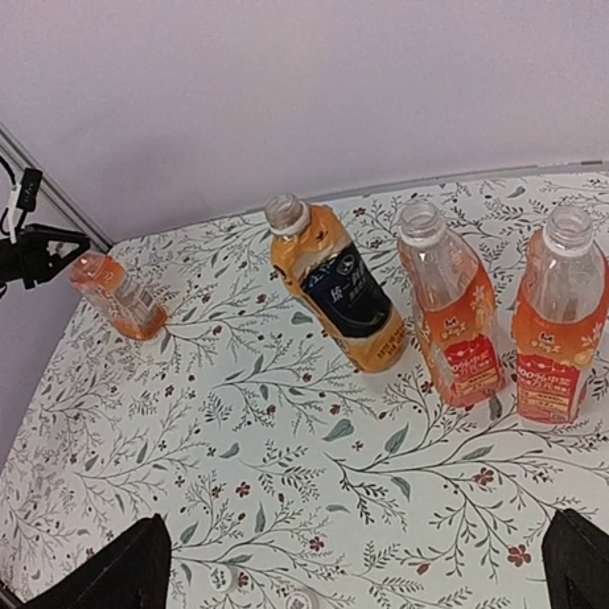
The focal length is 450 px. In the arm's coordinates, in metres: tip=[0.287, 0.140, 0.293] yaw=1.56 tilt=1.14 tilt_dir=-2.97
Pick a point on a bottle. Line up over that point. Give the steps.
Bottle: pixel (317, 260)
Going straight down, the gripper lands at: (489, 584)
Error right in the image ≈ -0.072 m
Error up in the image ≈ 0.221 m
Image right, in the arm's axes = (cos(yaw), sin(yaw)) = (cos(1.56), sin(1.56)) = (0.011, 1.000)
Image up, in the arm's axes = (-sin(yaw), cos(yaw)) = (-1.000, 0.011)
Move = error right · image right + error up · image up = -0.072 · (0.011, 1.000) + 0.221 · (-1.000, 0.011) = (-0.222, -0.070) m
Target = tip + move = (0.287, 0.140) + (-0.222, -0.070) = (0.065, 0.070) m
Length of the move = √((-0.222)² + (-0.070)²) = 0.233 m
Lined up before moving (within 0.02 m)? 0.233 ≥ 0.02, so no
